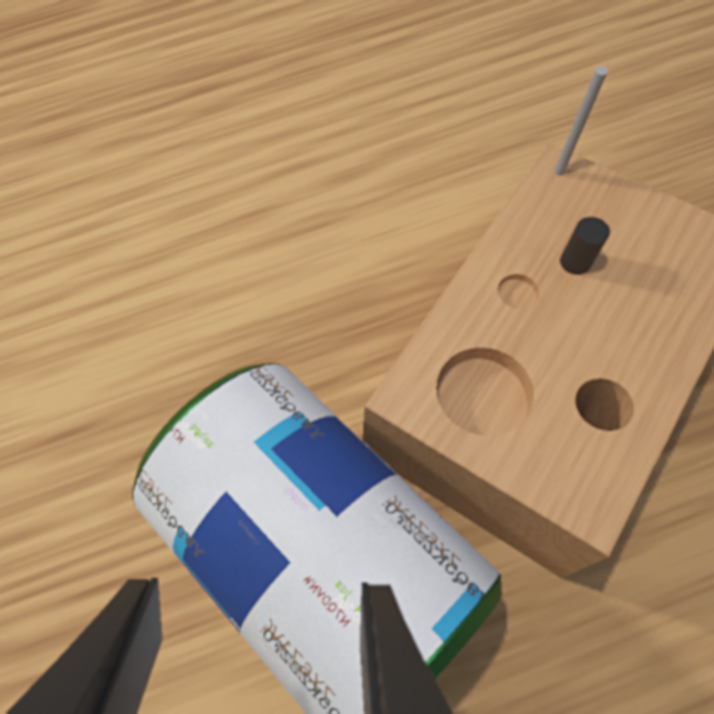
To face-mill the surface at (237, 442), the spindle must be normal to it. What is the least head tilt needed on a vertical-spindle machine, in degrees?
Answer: Approx. 2 deg
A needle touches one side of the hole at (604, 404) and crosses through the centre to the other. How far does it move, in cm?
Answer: Approx. 2 cm
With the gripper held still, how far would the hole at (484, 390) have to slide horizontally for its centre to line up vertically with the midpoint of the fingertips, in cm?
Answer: Approx. 10 cm
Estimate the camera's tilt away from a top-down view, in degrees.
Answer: Approx. 25 deg
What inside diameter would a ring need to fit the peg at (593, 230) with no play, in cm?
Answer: Approx. 1 cm
